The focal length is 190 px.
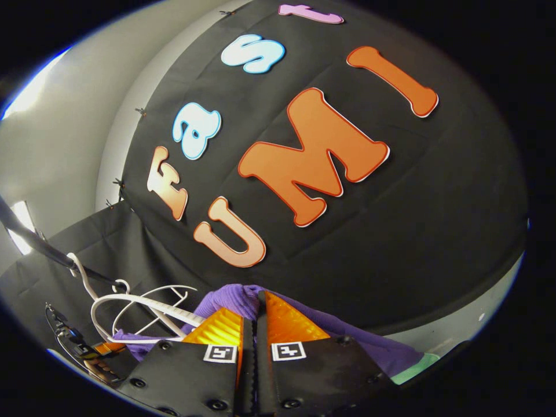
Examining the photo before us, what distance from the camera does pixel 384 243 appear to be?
18.95 inches

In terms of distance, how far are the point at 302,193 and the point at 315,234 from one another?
0.15m

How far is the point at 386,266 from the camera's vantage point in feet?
1.64

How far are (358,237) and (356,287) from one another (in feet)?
0.77

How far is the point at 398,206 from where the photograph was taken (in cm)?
43.4

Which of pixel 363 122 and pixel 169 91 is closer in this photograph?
pixel 363 122

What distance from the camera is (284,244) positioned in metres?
0.61

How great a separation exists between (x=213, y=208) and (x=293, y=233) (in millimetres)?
308

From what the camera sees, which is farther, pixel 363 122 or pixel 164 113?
pixel 164 113

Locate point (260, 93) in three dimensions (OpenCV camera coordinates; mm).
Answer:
(-37, -409, 475)

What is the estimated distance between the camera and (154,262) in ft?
2.66

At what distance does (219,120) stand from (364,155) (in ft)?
1.59

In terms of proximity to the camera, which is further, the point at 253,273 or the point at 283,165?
the point at 253,273

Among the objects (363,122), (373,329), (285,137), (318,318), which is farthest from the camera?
(373,329)

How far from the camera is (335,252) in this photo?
0.55 meters

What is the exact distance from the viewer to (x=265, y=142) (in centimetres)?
51.8

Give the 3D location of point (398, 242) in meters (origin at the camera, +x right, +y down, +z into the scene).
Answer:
(0.365, 0.109, 0.463)

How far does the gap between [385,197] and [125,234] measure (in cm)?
121.2

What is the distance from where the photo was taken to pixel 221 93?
1.719ft

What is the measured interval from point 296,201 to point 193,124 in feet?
1.70

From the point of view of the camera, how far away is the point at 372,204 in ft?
1.52

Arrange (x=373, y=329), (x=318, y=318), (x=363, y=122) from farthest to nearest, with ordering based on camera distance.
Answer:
(x=373, y=329)
(x=363, y=122)
(x=318, y=318)

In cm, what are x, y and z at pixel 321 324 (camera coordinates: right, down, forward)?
(3.9, 10.3, 11.8)
